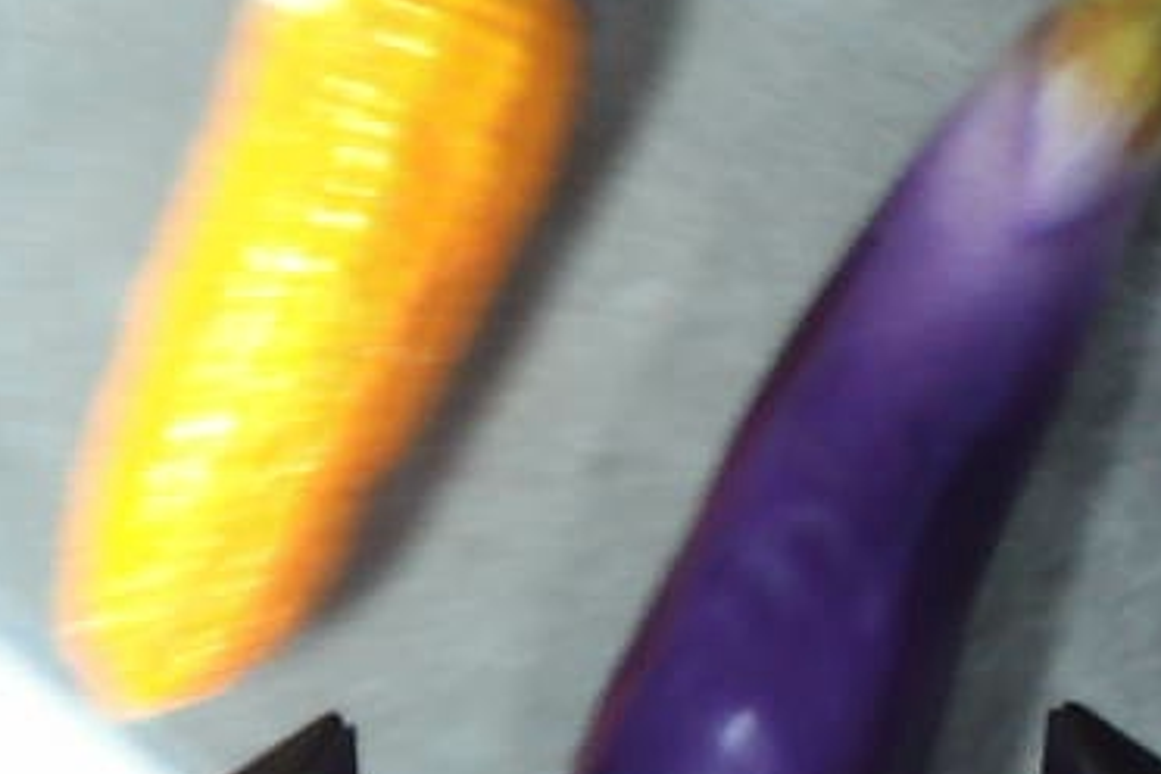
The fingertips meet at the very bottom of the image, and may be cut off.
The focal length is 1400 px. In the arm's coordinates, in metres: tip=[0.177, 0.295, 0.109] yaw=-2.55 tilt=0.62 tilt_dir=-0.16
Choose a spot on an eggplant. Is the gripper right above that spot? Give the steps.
Eggplant: pixel (831, 613)
Going straight down, the gripper lands at: (908, 676)
Error right in the image ~ -0.007 m
Error up in the image ~ 0.007 m
Image right, in the arm's axes = (cos(yaw), sin(yaw)) = (cos(-2.55), sin(-2.55)) = (-0.830, -0.558)
Image up, in the arm's axes = (-sin(yaw), cos(yaw)) = (0.558, -0.830)
Move = error right * image right + error up * image up = -0.007 * (-0.830, -0.558) + 0.007 * (0.558, -0.830) = (0.010, -0.002) m
New position = tip + move = (0.177, 0.295) + (0.010, -0.002) = (0.187, 0.293) m
Length of the move = sqrt(0.010**2 + (-0.002)**2) = 0.010 m
Lined up (within 0.02 m)? 0.010 < 0.02, so yes
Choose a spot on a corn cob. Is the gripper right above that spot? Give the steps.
Corn cob: pixel (316, 298)
Going straight down, the gripper lands at: (908, 676)
Error right in the image ~ -0.087 m
Error up in the image ~ 0.049 m
Image right, in the arm's axes = (cos(yaw), sin(yaw)) = (cos(-2.55), sin(-2.55)) = (-0.830, -0.558)
Image up, in the arm's axes = (-sin(yaw), cos(yaw)) = (0.558, -0.830)
Move = error right * image right + error up * image up = -0.087 * (-0.830, -0.558) + 0.049 * (0.558, -0.830) = (0.100, 0.008) m
New position = tip + move = (0.177, 0.295) + (0.100, 0.008) = (0.277, 0.303) m
Length of the move = sqrt(0.100**2 + 0.008**2) = 0.100 m
Lined up (within 0.02 m)? 0.100 >= 0.02, so no
